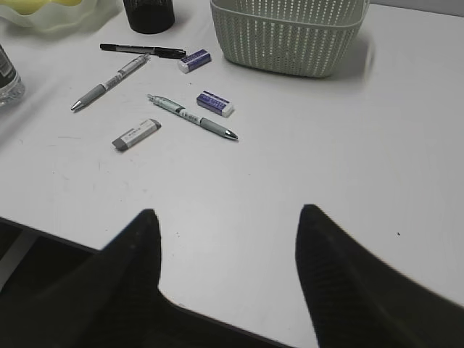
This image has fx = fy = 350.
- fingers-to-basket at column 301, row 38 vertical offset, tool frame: 1.1 inches up
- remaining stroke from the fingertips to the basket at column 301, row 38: 14.8 inches
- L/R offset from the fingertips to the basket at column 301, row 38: 3.9 inches to the right
